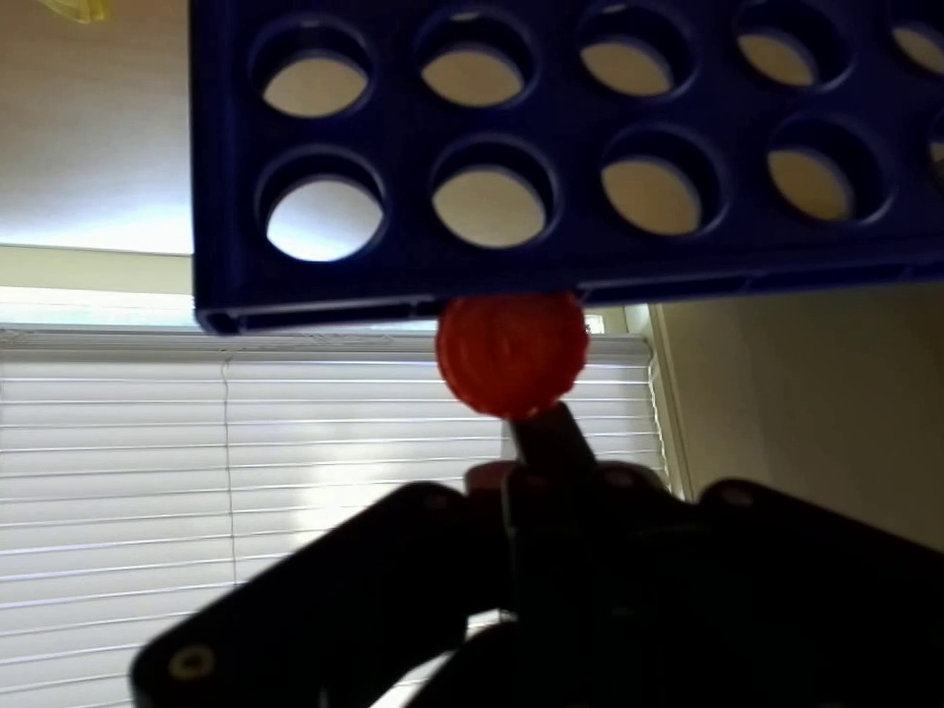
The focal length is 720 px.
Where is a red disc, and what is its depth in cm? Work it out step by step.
Position in the image: (512, 340)
Endpoints: (438, 360), (585, 354)
Span in the image = √((585 - 438)² + (360 - 354)²) = 147 px
Real span ≈ 2.9 cm
Depth = focal length · real span / span in the image = 720 · 2.9 / 147 = 14.2 cm
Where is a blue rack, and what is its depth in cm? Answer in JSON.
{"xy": [880, 106], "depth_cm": 15.1}
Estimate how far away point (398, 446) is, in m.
0.75
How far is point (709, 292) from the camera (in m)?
0.15
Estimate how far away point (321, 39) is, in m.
0.16
